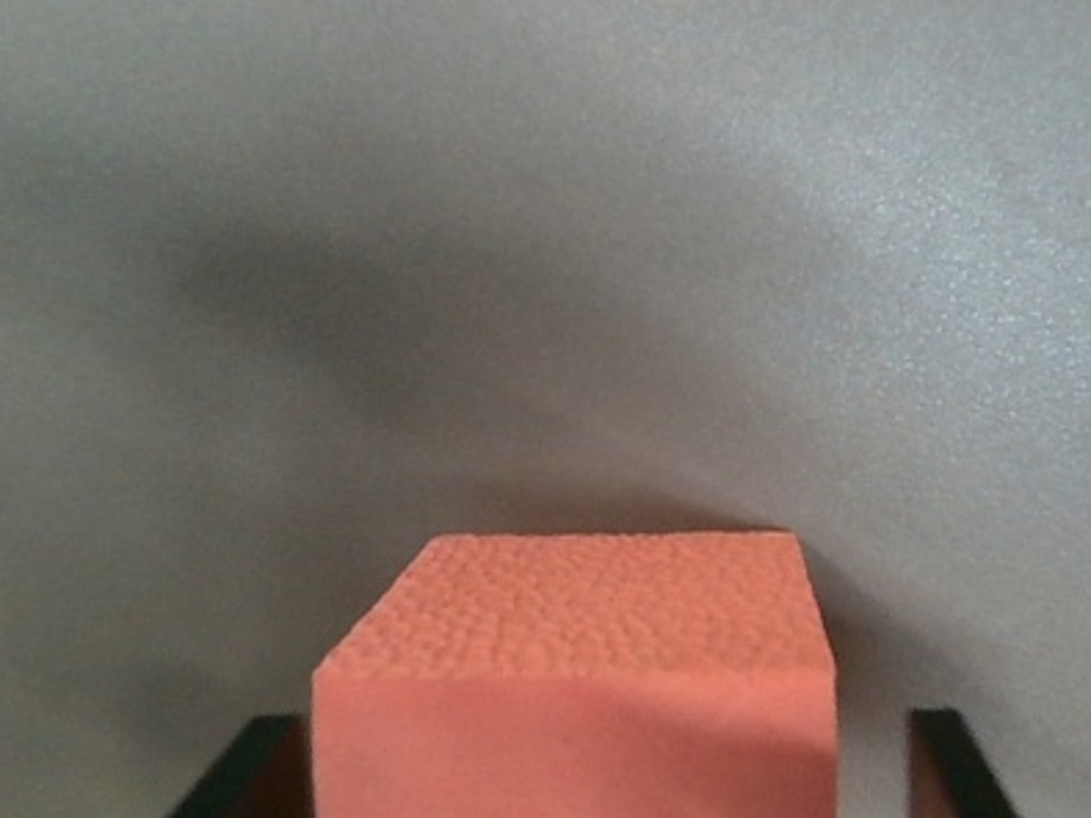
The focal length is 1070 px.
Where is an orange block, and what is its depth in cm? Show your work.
Location: (578, 736)
Opposite edges: (316, 766), (835, 766)
Size in pixels = 835 - 316 = 519 px
Actual size ≈ 5.5 cm
Distance from the camera = focal length × actual size / size in pixels = 1070 × 5.5 / 519 = 11.3 cm
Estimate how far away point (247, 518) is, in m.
0.17
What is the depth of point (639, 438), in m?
0.17
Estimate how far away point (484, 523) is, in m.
0.17
